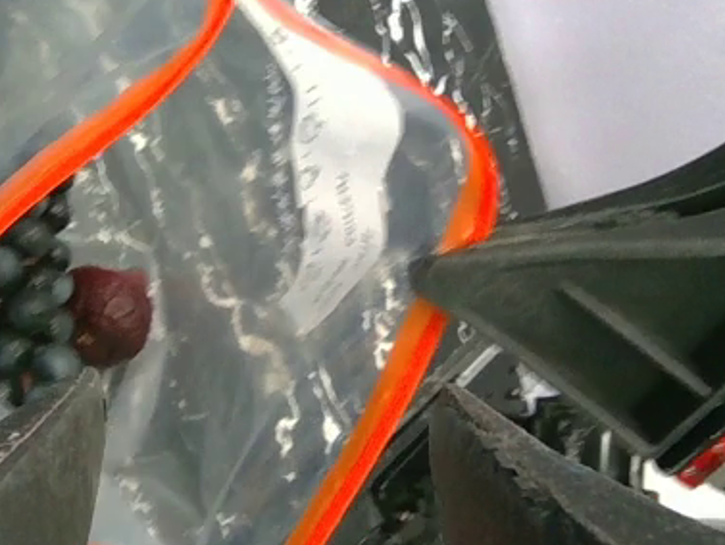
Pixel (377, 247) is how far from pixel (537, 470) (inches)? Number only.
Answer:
5.3
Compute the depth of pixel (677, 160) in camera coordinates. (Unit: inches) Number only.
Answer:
29.0
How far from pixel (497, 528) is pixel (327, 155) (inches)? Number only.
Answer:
5.9
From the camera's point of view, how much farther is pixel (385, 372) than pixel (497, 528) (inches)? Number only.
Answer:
5.1
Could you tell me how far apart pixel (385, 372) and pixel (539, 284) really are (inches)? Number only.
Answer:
1.9
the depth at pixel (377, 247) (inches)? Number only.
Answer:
9.0
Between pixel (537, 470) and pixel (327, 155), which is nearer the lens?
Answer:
pixel (537, 470)
